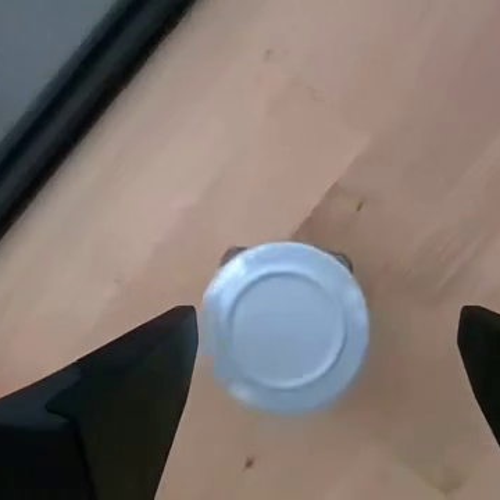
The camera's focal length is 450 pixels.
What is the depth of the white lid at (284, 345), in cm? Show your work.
True size ≈ 4.3 cm
Endpoints: (284, 242), (284, 411)
Apparent size = 411 - 242 = 169 px
Distance from the camera = focal length · true size / apparent size = 450 · 4.3 / 169 = 11.4 cm
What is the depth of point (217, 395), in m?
0.221
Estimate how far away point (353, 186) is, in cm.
22.1
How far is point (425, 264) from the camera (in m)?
0.219
